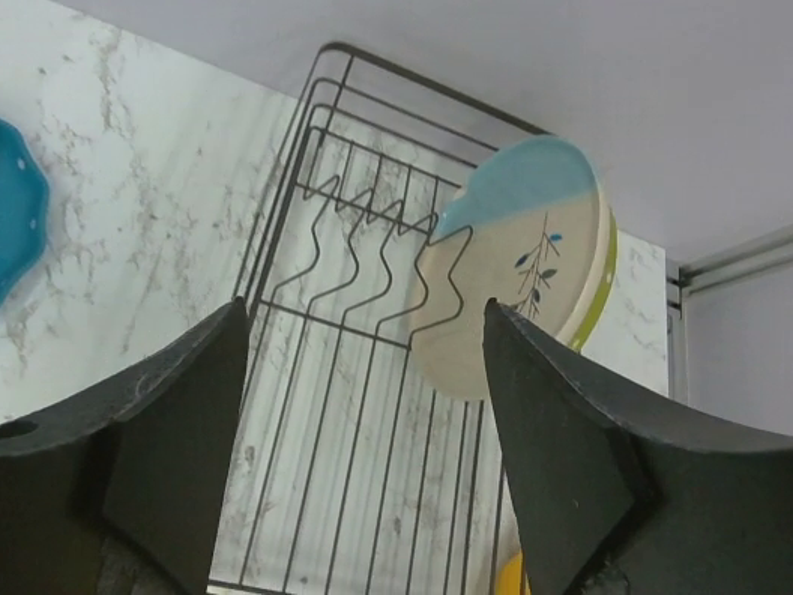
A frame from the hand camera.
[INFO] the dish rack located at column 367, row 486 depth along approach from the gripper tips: 68mm.
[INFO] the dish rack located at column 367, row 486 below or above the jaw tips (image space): Below.
